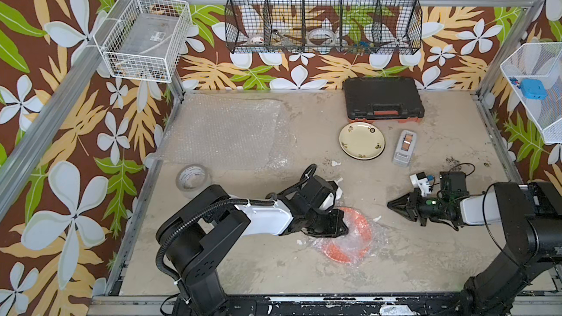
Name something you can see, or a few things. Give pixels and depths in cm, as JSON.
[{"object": "grey tape dispenser", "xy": [402, 155], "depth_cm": 101.5}, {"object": "blue small object", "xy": [532, 89], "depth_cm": 86.8}, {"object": "black wire basket", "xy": [271, 18], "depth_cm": 100.0}, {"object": "black base rail", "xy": [445, 314], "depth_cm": 75.5}, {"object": "black tool case", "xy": [367, 98], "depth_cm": 117.8}]
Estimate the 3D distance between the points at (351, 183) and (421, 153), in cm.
26.1
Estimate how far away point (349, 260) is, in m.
0.817
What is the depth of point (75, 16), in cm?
72.2
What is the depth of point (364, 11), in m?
0.966
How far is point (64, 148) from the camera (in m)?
0.688
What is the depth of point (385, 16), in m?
0.981
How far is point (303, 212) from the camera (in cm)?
72.8
